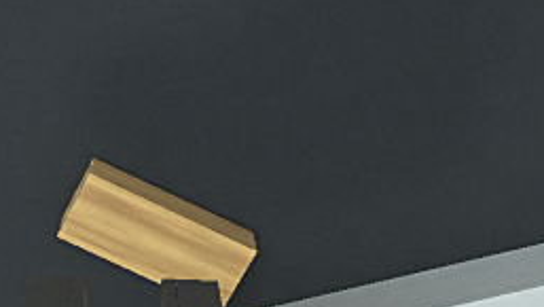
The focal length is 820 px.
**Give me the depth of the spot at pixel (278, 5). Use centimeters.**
That's 21.6 cm.

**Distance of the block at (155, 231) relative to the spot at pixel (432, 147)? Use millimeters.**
Close to 79 mm.

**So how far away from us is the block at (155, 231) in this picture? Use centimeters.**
Maybe 22.4 cm.

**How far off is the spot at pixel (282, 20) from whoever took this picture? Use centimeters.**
About 21.8 cm from the camera.

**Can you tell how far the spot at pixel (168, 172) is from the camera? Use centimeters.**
Its depth is about 23.0 cm.

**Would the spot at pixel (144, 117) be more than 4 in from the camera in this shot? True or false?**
true

